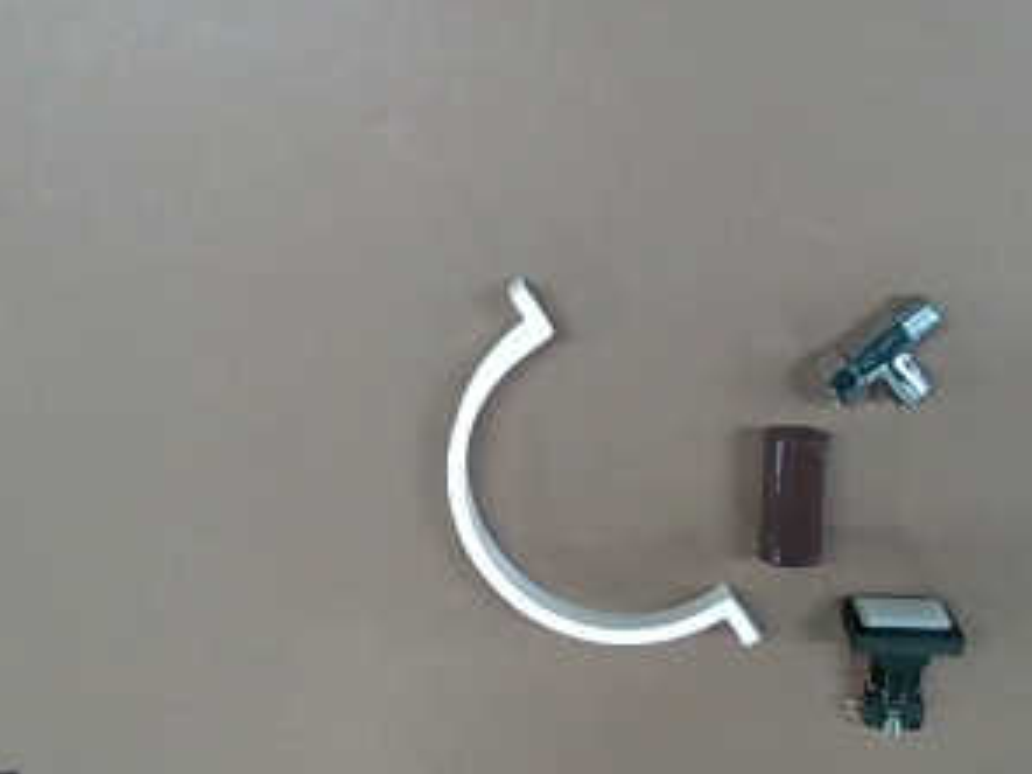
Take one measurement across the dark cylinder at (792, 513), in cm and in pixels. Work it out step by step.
Actual span: about 6.5 cm
Edge pixels: (790, 566), (796, 426)
Span in the image = sqrt((796 - 790)^2 + (566 - 426)^2) = 140 px
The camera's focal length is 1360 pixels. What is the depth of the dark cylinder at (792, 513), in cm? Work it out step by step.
Distance = focal length * actual span / span in the image = 1360 * 6.5 / 140 = 63.1 cm
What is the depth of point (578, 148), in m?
0.62
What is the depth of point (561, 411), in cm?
63.9
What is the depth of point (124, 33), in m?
0.62
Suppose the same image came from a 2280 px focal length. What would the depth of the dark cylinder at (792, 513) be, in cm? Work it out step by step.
Distance = focal length * actual span / span in the image = 2280 * 6.5 / 140 = 105.9 cm
